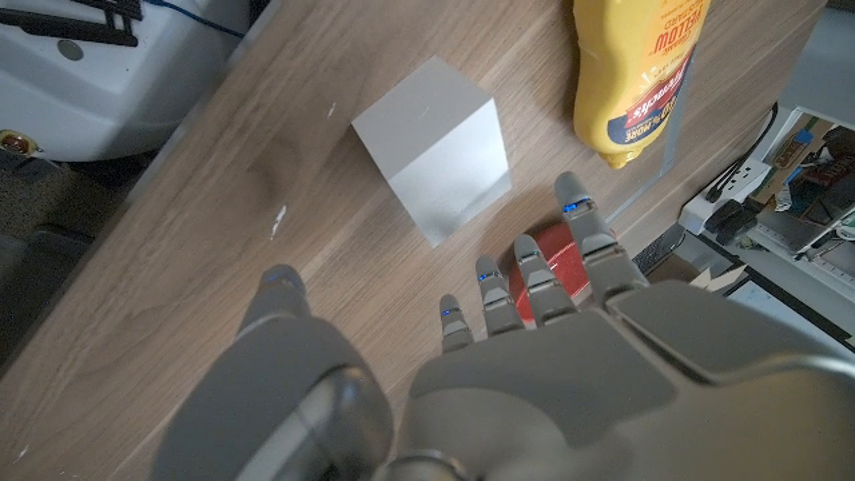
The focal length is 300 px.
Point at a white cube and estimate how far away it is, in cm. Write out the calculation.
Position in the image: (429, 131)
Edge pixels: (390, 185), (494, 105)
Size in pixels = √((494 − 390)² + (185 − 105)²) = 131 px
True size ≈ 6.4 cm
Distance = focal length × true size ÷ size in pixels = 300 × 6.4 ÷ 131 = 14.7 cm
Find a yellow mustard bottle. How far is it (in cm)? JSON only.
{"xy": [639, 34], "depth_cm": 18.6}
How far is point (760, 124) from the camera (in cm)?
51.6
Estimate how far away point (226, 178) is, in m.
0.176
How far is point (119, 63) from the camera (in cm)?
53.4
